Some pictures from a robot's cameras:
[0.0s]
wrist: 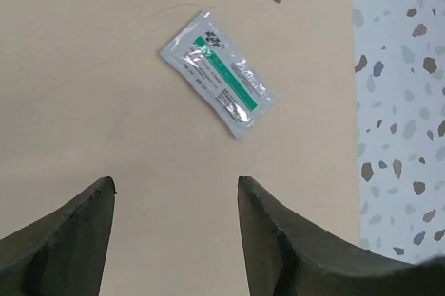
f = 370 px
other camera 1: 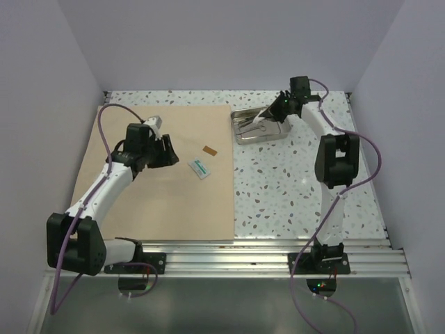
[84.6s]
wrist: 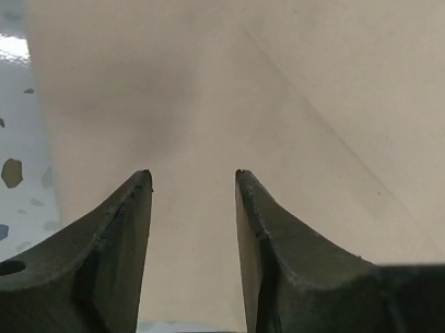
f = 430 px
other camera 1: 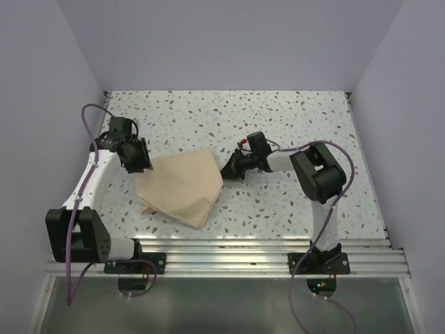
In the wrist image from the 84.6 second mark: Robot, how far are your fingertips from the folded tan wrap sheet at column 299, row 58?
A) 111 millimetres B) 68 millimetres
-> A) 111 millimetres
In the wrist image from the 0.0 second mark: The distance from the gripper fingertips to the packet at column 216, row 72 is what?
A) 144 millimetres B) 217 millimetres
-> A) 144 millimetres
